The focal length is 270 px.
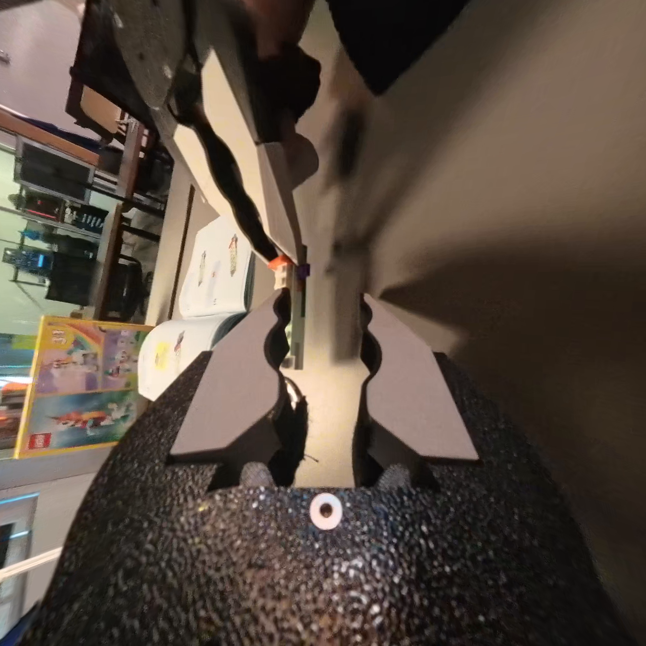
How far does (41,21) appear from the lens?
14.711ft

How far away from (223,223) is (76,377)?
31.4cm

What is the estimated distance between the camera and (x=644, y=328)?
0.083m

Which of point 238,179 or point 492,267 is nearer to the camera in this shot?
point 492,267

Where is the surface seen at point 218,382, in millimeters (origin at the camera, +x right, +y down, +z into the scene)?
(-31, 18, 81)

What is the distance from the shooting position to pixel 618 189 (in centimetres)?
9.1

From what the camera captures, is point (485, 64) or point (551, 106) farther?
point (485, 64)

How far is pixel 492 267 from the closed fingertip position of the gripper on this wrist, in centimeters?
8.1

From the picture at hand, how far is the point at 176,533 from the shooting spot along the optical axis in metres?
0.047

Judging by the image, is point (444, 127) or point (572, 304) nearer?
point (572, 304)

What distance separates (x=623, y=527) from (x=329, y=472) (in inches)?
4.80

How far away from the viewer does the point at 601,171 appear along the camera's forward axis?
0.095 metres

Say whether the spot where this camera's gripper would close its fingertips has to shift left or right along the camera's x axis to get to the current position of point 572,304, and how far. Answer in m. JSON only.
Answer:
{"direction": "right", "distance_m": 0.088}

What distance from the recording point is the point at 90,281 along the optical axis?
8.337ft

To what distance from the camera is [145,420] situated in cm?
7.0

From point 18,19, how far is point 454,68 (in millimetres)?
7988

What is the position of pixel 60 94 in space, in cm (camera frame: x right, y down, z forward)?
(-454.5, -395.7, 468.4)

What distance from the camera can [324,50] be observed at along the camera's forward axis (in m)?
0.227

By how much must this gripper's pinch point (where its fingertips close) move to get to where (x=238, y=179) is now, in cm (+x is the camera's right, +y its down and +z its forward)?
(-5.4, -7.6, 1.9)

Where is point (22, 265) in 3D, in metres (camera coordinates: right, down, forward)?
(-4.844, -0.920, 4.372)

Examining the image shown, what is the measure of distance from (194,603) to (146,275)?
2824mm

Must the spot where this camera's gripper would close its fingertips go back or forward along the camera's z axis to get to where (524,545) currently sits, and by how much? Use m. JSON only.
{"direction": "back", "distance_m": 0.104}

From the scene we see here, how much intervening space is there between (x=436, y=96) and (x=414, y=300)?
0.364 feet

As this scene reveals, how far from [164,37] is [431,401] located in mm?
196

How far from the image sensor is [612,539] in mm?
82

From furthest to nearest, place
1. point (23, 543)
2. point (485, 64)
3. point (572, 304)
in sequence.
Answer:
point (23, 543), point (485, 64), point (572, 304)

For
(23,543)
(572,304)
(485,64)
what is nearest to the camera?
(572,304)
